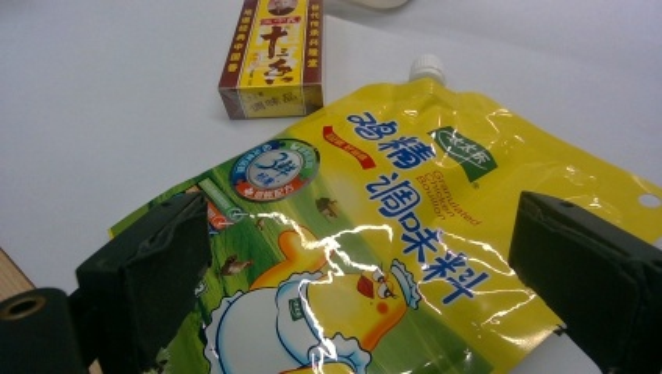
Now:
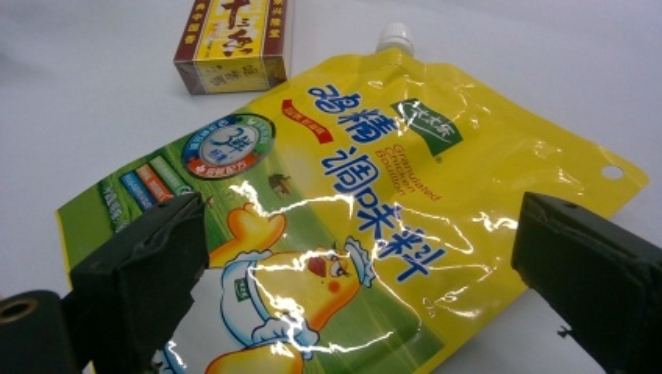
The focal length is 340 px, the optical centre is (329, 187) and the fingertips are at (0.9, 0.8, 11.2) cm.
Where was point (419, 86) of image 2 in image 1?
[452, 114]
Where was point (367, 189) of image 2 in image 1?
[410, 213]
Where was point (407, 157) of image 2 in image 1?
[445, 183]
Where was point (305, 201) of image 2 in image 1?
[352, 224]
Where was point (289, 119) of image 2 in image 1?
[332, 145]
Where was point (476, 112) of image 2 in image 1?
[509, 140]
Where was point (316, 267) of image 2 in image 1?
[364, 288]
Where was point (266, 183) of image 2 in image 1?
[313, 206]
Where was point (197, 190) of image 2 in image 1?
[246, 211]
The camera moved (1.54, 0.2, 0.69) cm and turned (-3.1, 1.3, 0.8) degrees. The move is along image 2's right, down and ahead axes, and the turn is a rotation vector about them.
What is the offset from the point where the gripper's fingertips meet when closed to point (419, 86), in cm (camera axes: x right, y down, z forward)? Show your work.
In image 1: (452, 114)
Lens distortion: small
With the camera's turn undone = (452, 114) rotated by (3.1, -1.3, -0.8) degrees = (444, 93)
Shift in x = 444 - 419 = 25 px
Pixels from centre = 444 - 329 = 115 px
Depth = (focal length · move right - pixels from centre · move ahead) / shift = (340 · 1.54 - 115 · 0.69) / 25 = (523.6 - 79.35) / 25 = 444.25 / 25 = 17.8 cm
Right of the camera = (x - centre x) · depth / focal length = (419 - 329) · 17.8 / 340 = 4.7 cm
Down from the camera = (y - centre y) · depth / focal length = (86 - 187) · 17.8 / 340 = -5.3 cm
From the fingertips = (right, down, depth) - fingertips = (4.7, -5.3, 17.8) - (0.9, 0.8, 11.2) = (3.8, -6.1, 6.6) cm
Would the fingertips close on that exact spot? no
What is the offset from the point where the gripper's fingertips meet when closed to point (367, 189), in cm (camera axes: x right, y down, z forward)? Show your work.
In image 1: (410, 213)
Lens distortion: small
With the camera's turn undone = (410, 213) rotated by (3.1, -1.3, -0.8) degrees = (402, 193)
Shift in x = 402 - 367 = 35 px
Pixels from centre = 402 - 329 = 73 px
Depth = (focal length · move right - pixels from centre · move ahead) / shift = (340 · 1.54 - 73 · 0.69) / 35 = (523.6 - 50.37) / 35 = 473.23 / 35 = 13.5 cm
Right of the camera = (x - centre x) · depth / focal length = (367 - 329) · 13.5 / 340 = 1.5 cm
Down from the camera = (y - centre y) · depth / focal length = (189 - 187) · 13.5 / 340 = 0.1 cm
From the fingertips = (right, down, depth) - fingertips = (1.5, 0.1, 13.5) - (0.9, 0.8, 11.2) = (0.6, -0.7, 2.3) cm
Would the fingertips close on that exact spot? no
